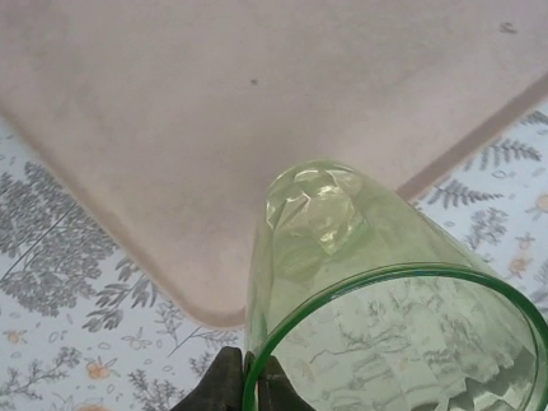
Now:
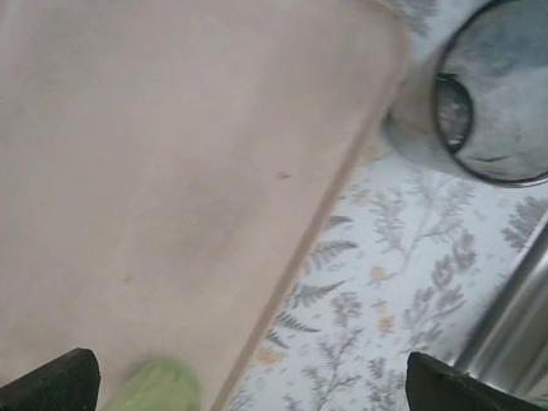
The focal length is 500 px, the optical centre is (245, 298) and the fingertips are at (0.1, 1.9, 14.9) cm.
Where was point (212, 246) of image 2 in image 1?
[378, 82]
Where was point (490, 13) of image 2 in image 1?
out of view
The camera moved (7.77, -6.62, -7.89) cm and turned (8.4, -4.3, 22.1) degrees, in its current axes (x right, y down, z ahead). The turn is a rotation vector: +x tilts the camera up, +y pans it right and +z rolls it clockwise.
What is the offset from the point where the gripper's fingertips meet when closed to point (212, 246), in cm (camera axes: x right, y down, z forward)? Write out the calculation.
Same point in image 1: (378, 82)
Lens distortion: small
Corrected for the turn = (378, 82) rotated by (-8.4, 4.3, -22.1) degrees = (335, 121)
Shift in y = 121 - 246 = -125 px
Pixels from centre = 121 - 298 = -177 px
Depth = (focal length × move down - pixels from centre × move ahead) / shift = (500 × (-6.62) - (-177) × (-7.89)) / (-125) = (-3310 - 1396.53) / (-125) = -4706.53 / (-125) = 37.7 cm
Right of the camera = (x - centre x) × depth / focal length = (212 - 245) × 37.7 / 500 = -2.5 cm
Down from the camera = (y - centre y) × depth / focal length = (246 - 298) × 37.7 / 500 = -3.9 cm
From the fingertips = (right, down, depth) - fingertips = (-2.5, -3.9, 37.7) - (0.1, 1.9, 14.9) = (-2.6, -5.8, 22.8) cm
Is that point where the fingertips would close? no
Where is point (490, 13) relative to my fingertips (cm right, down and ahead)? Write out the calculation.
Same point in image 1: out of view, so can't triangulate
Depth ≈ 21.6 cm
Right of the camera ≈ 10.7 cm
Down from the camera ≈ -12.5 cm
From the fingertips = (right, down, depth) - fingertips = (10.7, -12.5, 21.6) - (0.1, 1.9, 14.9) = (10.6, -14.4, 6.7) cm
Is that point where the fingertips would close? no
